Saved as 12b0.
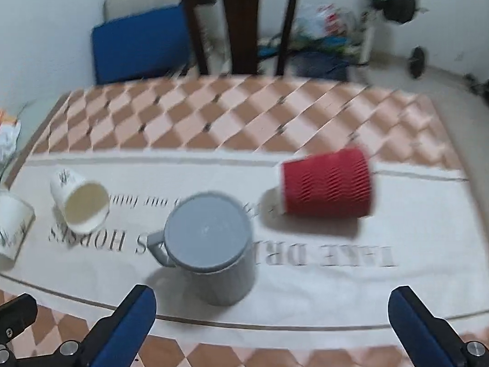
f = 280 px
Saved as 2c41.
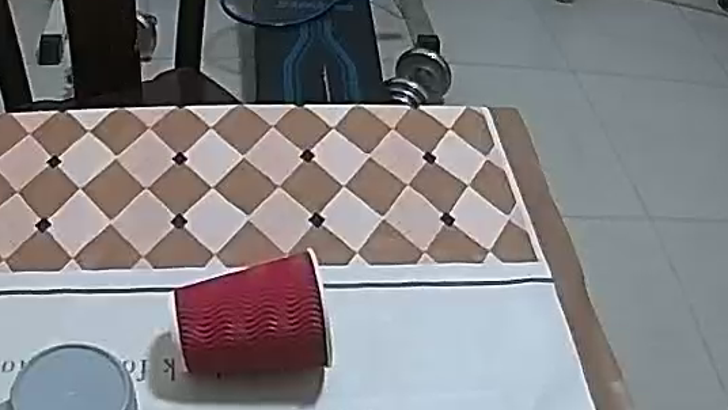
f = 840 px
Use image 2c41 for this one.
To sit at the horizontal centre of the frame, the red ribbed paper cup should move right.
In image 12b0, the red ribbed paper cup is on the right.
